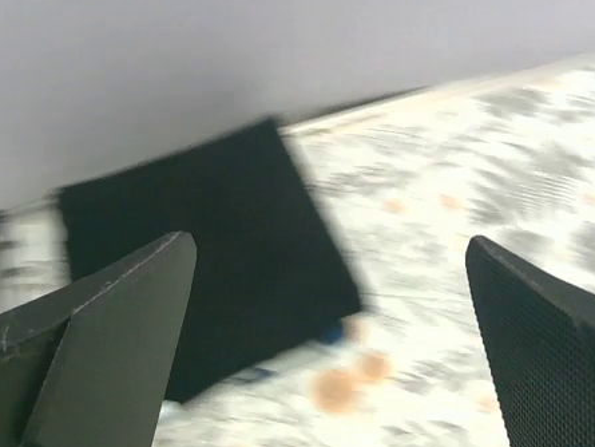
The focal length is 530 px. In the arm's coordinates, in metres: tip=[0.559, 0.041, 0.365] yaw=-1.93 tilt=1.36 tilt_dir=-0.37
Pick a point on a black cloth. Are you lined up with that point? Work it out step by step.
Black cloth: at (274, 283)
Going straight down, the gripper lands at: (307, 386)
Offset right in the picture: about -0.033 m
Offset up in the picture: about 0.086 m
Picture right, in the arm's axes = (cos(yaw), sin(yaw)) = (cos(-1.93), sin(-1.93)) = (-0.352, -0.936)
Picture up, in the arm's axes = (-sin(yaw), cos(yaw)) = (0.936, -0.352)
Move = offset right * picture right + offset up * picture up = -0.033 * (-0.352, -0.936) + 0.086 * (0.936, -0.352) = (0.092, 0.001) m
Goal = tip + move = (0.559, 0.041) + (0.092, 0.001) = (0.651, 0.042) m
Length of the move = sqrt(0.092^2 + 0.001^2) = 0.092 m
Lined up (within 0.02 m)? 0.092 >= 0.02, so no
